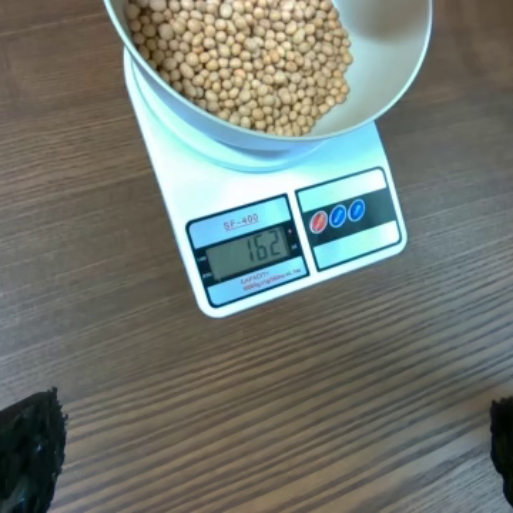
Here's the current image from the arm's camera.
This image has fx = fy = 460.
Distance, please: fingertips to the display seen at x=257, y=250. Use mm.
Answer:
Roughly 202 millimeters.
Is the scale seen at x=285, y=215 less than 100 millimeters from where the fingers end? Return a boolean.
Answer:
False
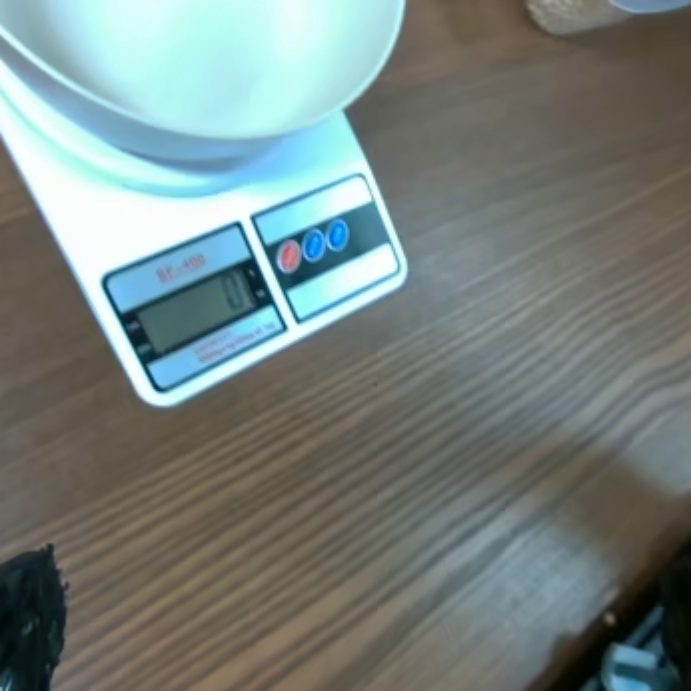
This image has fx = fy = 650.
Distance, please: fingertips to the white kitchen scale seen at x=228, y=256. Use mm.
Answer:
Roughly 225 millimeters.
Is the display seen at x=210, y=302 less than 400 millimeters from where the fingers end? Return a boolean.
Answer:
True
